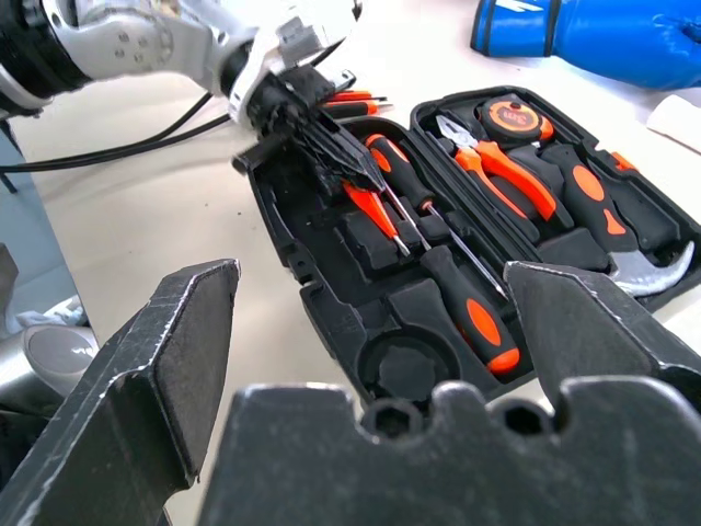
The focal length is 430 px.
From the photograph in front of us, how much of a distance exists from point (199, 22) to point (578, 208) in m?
0.284

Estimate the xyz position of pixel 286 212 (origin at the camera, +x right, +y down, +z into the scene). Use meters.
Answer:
(-0.041, -0.035, 0.308)

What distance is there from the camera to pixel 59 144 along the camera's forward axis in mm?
365

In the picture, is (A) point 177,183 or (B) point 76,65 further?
(A) point 177,183

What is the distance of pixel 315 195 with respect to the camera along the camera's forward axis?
0.320 m

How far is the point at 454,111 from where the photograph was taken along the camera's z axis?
38.9 cm

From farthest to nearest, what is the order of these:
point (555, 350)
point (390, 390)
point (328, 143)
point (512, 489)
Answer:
point (328, 143) → point (390, 390) → point (555, 350) → point (512, 489)

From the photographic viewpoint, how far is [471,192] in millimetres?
310

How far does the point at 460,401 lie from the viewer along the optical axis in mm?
53

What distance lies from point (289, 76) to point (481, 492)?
28.3 centimetres

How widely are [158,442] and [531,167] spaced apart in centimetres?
34.4

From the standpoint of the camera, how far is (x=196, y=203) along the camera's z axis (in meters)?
0.329

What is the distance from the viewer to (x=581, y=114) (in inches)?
15.98

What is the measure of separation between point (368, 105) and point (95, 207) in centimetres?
23.8

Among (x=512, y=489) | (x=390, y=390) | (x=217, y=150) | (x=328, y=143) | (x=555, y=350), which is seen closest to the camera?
(x=512, y=489)

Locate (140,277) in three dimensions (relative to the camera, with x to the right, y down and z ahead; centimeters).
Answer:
(-13.6, 1.1, 28.6)

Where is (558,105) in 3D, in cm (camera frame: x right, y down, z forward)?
(20.7, -15.1, 41.5)

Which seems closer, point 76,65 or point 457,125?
point 76,65

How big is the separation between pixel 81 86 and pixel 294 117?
14.1 centimetres

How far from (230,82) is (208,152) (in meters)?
0.098

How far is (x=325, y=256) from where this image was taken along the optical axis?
0.943ft

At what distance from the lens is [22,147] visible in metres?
0.360
